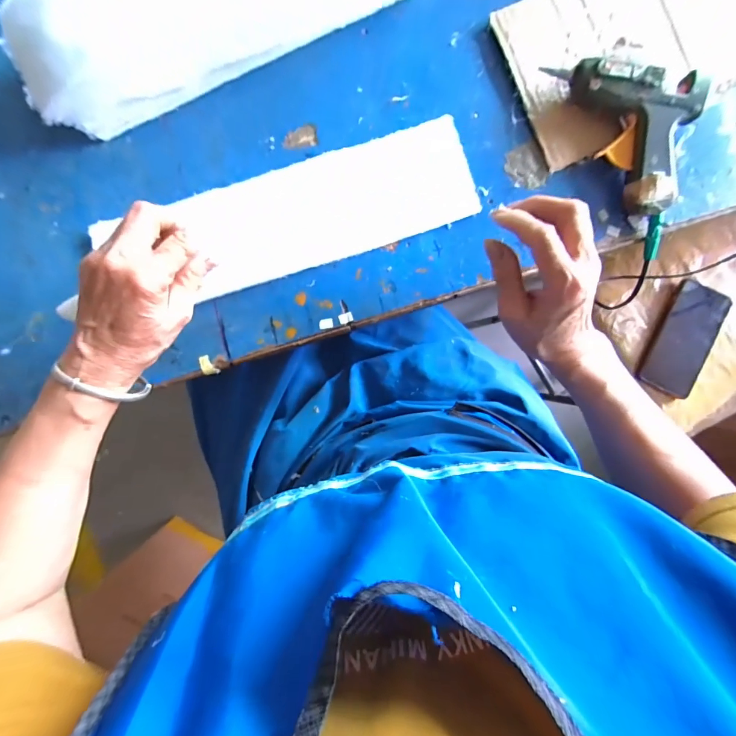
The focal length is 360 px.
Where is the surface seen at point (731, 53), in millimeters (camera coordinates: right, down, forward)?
(325, -281, 324)

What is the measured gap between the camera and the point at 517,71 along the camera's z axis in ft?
1.061

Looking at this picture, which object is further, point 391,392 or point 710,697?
point 391,392

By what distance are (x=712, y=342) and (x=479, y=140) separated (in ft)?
1.626

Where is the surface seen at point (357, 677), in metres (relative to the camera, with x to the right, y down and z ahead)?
(-0.004, 0.127, 0.148)

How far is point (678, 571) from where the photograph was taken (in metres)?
0.152

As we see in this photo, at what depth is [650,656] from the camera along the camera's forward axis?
5.11 inches

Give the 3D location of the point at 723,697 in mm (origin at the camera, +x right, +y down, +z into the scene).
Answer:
(115, 107, 118)

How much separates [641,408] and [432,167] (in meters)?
0.268

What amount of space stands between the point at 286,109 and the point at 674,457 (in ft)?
1.418

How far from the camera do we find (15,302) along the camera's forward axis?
32.8cm

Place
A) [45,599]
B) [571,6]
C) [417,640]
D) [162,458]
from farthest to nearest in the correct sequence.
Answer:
[162,458] > [571,6] > [45,599] > [417,640]

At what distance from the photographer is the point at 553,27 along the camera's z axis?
1.048 feet

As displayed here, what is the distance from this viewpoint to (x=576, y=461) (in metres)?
0.386

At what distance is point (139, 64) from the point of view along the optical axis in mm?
294

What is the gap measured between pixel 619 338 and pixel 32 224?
72.4cm

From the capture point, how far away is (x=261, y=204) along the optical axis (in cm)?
32.2

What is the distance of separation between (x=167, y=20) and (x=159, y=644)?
0.430 meters

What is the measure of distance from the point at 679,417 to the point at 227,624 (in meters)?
0.655

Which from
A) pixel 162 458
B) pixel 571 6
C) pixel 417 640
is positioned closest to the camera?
pixel 417 640

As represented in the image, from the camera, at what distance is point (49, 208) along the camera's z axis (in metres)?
0.323

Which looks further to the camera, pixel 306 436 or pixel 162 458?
pixel 162 458
